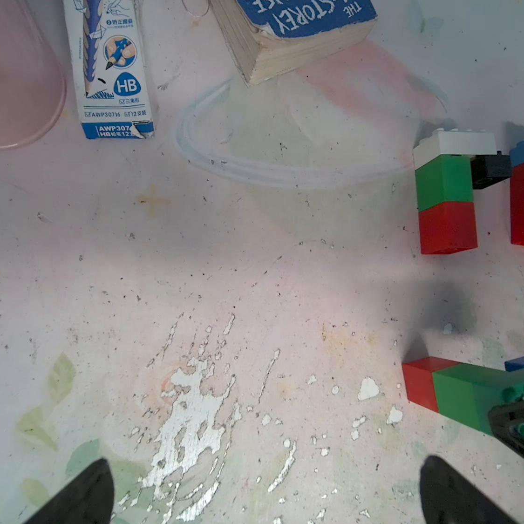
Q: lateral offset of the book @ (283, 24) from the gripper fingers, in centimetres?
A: right by 1.3 centimetres
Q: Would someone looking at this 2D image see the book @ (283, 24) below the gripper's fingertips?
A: no
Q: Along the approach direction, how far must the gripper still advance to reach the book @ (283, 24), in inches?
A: around 9.0 inches
